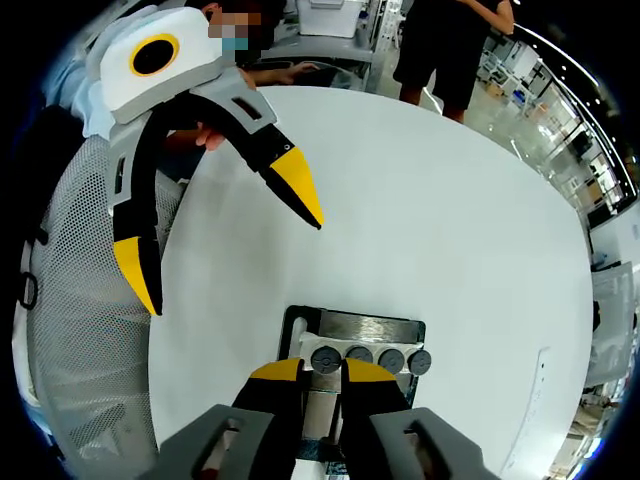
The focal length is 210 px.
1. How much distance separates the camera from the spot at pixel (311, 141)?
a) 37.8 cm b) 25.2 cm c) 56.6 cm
b
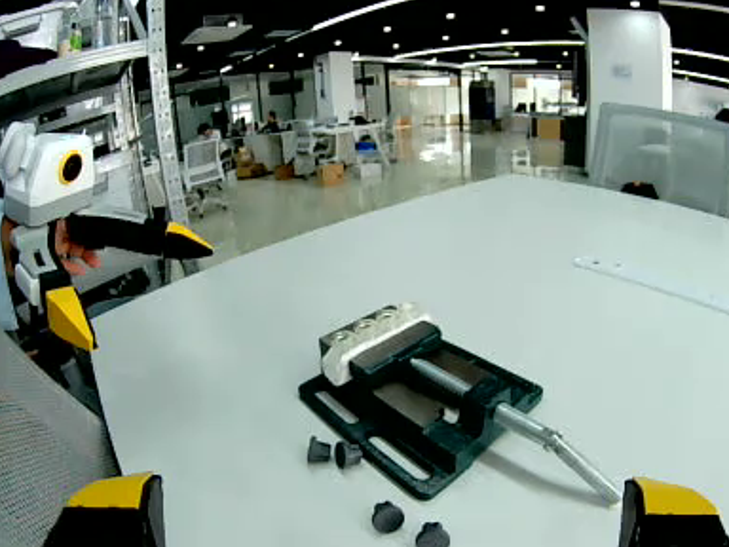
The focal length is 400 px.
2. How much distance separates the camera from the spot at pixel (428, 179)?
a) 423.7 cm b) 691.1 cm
a
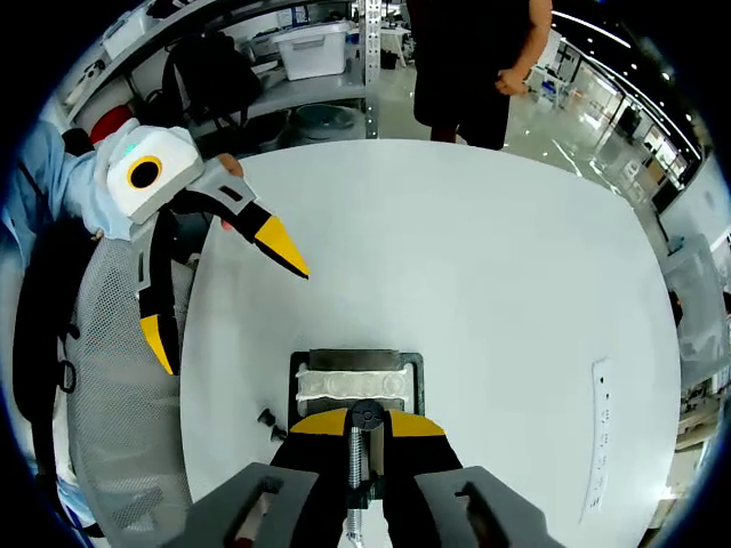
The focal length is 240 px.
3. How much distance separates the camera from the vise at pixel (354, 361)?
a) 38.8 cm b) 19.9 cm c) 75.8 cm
b
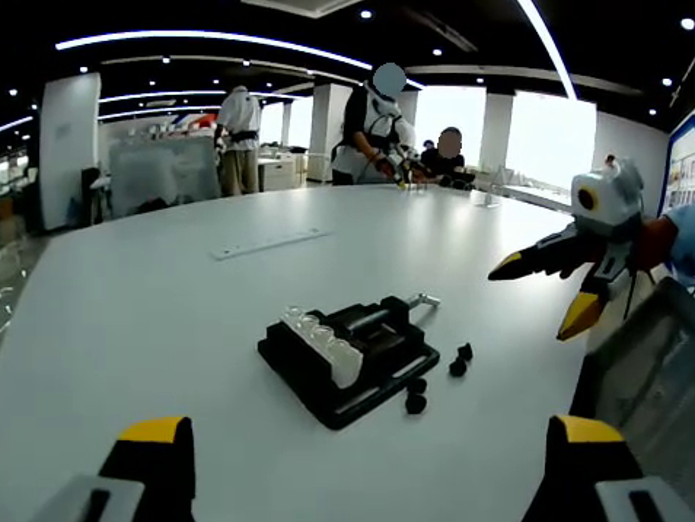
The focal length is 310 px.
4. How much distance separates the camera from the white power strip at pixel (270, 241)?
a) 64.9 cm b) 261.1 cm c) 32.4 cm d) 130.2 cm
a
